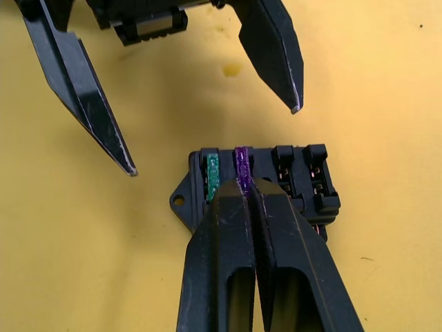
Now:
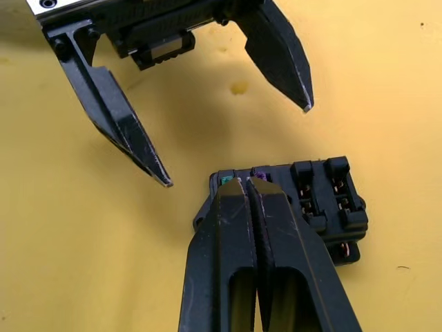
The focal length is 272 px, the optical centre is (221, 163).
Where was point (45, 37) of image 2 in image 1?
out of view
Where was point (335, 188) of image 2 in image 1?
[312, 174]
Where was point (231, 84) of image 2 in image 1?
[221, 65]
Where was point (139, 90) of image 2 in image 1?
[130, 63]
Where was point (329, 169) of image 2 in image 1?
[308, 155]
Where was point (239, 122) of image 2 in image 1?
[225, 102]
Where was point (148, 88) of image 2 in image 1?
[139, 62]
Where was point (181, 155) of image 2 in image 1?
[165, 130]
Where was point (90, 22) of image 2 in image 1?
out of view
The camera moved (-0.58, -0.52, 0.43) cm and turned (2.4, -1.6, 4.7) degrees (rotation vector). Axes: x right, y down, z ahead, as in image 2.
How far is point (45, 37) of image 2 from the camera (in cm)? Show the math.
Same point in image 1: out of view, so can't triangulate
Depth by eye ≈ 10.5 cm
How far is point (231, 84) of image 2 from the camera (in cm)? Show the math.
Same point in image 1: (221, 65)
Lens distortion: small
Corrected for the turn = (221, 65) rotated by (-2.4, 1.6, -4.7) degrees = (221, 78)
Disparity in x = 221 - 231 = -10 px
Pixels from centre = 221 - 221 = 0 px
Depth = (focal length * move right - pixels from centre * move ahead) / disparity = (272 * (-0.58) - 0 * 0.43) / (-10) = (-157.76 - 0) / (-10) = -157.76 / (-10) = 15.8 cm
